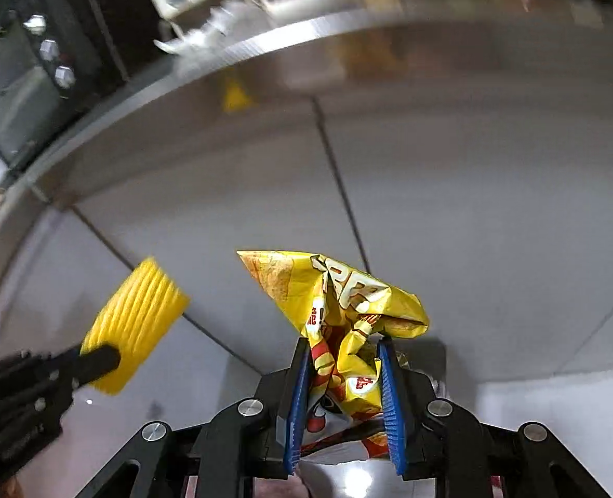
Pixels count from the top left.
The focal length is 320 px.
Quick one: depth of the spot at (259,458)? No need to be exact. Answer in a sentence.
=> The camera's distance to the spot at (259,458) comes out to 0.06 metres.
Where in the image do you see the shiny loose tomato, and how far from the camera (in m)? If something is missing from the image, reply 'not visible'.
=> not visible
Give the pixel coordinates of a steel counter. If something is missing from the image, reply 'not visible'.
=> (497,32)
